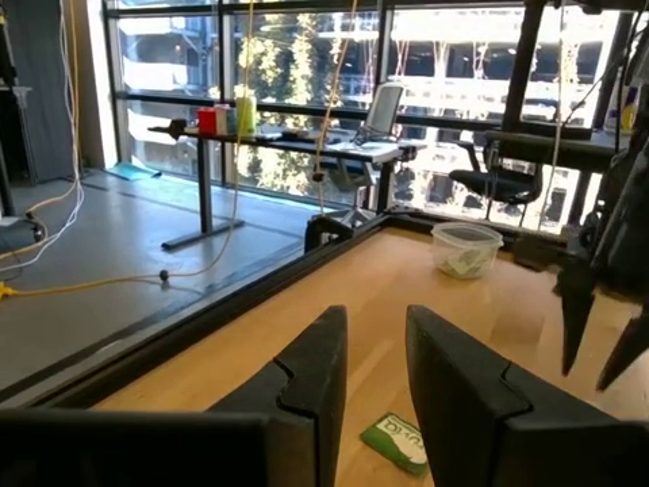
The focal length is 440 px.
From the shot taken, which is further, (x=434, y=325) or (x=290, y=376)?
(x=434, y=325)

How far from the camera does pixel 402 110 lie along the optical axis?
3.192 meters

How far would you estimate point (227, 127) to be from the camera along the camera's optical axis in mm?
2353

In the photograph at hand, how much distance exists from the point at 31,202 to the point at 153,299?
202.9 centimetres

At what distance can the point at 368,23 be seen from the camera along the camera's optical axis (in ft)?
10.391

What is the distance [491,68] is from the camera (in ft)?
9.330

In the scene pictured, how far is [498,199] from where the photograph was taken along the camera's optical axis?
2.367 meters

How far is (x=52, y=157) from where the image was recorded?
12.723ft

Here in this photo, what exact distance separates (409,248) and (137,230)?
9.259 feet

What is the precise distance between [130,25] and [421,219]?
446.3cm

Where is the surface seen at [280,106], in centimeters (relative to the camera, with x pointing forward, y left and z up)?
(357.4, 35.9, 111.8)

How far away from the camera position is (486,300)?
0.562 metres

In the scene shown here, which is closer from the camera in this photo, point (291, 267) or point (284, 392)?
point (284, 392)

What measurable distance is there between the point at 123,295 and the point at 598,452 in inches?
97.26

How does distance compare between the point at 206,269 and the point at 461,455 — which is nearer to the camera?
the point at 461,455

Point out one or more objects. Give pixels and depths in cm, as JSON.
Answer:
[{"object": "green packet", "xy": [396, 443], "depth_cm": 32.7}, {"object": "translucent cup", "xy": [468, 249], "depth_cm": 59.9}]

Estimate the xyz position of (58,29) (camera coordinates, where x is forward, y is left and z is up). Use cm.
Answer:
(368.6, 225.8, 182.0)

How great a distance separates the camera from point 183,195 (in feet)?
13.099
